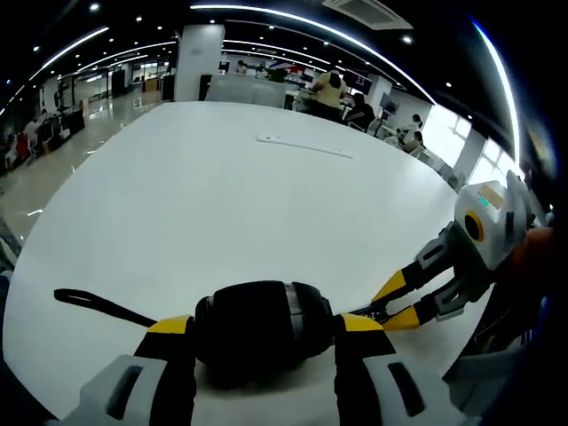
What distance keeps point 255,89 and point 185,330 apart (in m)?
1.25

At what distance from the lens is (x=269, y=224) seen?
0.797 ft

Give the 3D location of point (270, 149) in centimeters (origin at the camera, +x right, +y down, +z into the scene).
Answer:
(-0.9, -18.1, 42.1)

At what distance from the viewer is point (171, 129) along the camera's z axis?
431mm

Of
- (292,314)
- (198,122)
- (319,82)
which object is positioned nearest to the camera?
(292,314)

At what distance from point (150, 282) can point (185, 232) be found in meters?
0.07

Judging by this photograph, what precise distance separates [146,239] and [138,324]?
100 mm

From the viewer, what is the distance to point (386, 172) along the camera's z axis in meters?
0.54

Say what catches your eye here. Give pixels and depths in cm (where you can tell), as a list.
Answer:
- black strap (90, 302)
- tape measure (262, 330): 7.3 cm

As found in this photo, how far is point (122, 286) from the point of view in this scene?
137 millimetres

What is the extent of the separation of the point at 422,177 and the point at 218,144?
0.94m

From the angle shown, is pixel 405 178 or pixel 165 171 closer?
pixel 165 171

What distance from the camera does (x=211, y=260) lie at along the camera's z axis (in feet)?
0.61

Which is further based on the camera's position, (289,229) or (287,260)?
(289,229)

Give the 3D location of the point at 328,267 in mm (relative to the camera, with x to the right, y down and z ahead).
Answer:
(65, 49, 214)

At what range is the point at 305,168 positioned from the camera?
38.8 cm

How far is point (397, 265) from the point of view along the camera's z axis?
24.0 cm

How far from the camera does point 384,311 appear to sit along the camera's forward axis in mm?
168
